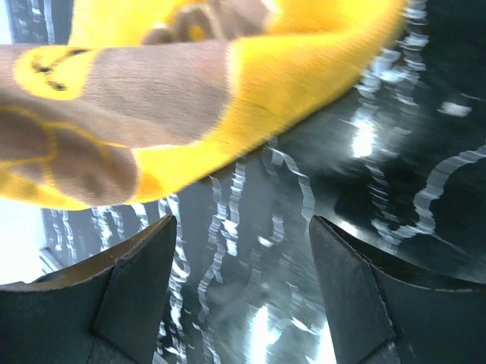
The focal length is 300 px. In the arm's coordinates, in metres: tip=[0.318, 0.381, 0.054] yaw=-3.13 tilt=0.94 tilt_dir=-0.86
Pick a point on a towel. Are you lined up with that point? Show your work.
Towel: pixel (162, 90)
Where the gripper would land if lowered straight down: (287, 207)
Offset right in the picture ≈ -0.033 m
Offset up in the picture ≈ 0.065 m
Picture right, in the arm's axes = (cos(yaw), sin(yaw)) = (cos(-3.13), sin(-3.13)) = (-1.000, -0.012)
Picture up, in the arm's axes = (-sin(yaw), cos(yaw)) = (0.012, -1.000)
Move = offset right * picture right + offset up * picture up = -0.033 * (-1.000, -0.012) + 0.065 * (0.012, -1.000) = (0.034, -0.065) m
New position = tip + move = (0.318, 0.381) + (0.034, -0.065) = (0.352, 0.316) m
Length of the move = sqrt(0.034^2 + (-0.065)^2) = 0.073 m
Lined up (within 0.02 m)? 0.073 >= 0.02, so no
